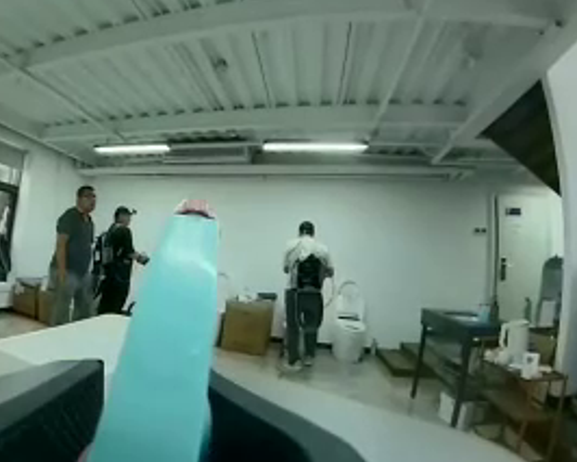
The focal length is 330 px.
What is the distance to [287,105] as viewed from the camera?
378.2 cm

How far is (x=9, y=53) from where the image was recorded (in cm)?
203.1

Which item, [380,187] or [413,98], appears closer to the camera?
[413,98]

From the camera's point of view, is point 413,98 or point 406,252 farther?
point 406,252

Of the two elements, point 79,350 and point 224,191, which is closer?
point 79,350

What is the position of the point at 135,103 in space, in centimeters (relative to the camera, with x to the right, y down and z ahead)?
(-174.8, -157.6, 347.5)

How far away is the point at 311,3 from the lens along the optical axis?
6.547 feet

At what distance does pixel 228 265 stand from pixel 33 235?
10.745ft

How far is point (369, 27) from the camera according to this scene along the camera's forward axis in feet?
8.015

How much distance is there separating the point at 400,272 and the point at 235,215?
262.3 cm

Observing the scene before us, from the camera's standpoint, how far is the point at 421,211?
5.195 m

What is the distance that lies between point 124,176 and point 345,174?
380.3cm

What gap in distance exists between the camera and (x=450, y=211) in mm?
5157

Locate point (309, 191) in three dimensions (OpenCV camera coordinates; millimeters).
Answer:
(327, -599, 5307)

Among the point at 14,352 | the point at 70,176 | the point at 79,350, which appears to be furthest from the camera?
the point at 70,176

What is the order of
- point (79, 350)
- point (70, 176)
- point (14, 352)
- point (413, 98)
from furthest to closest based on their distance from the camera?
point (70, 176), point (413, 98), point (79, 350), point (14, 352)

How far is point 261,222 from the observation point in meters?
5.277

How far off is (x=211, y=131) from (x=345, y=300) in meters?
3.150

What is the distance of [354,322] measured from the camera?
4.932m

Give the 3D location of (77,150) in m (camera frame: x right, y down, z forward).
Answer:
(-3.462, -1.383, 4.604)

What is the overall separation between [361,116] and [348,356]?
3047 mm

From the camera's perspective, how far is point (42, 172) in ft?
13.845

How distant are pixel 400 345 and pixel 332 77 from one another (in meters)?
3.821
